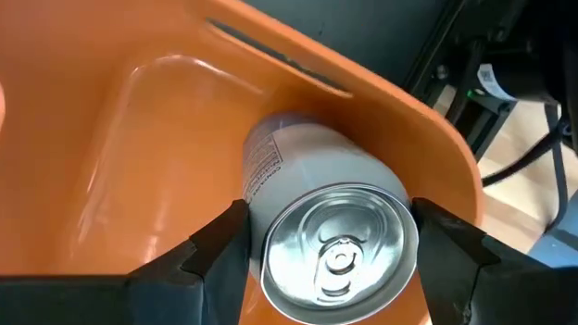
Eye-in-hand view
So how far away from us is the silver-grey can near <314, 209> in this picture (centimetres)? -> 8.9 cm
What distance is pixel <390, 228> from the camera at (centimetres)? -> 9.5 cm
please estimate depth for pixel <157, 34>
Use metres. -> 0.171 m
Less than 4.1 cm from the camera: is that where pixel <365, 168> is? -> nope
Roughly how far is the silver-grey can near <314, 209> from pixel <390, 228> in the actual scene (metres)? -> 0.026 m
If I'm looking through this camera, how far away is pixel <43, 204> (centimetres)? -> 15.8 cm
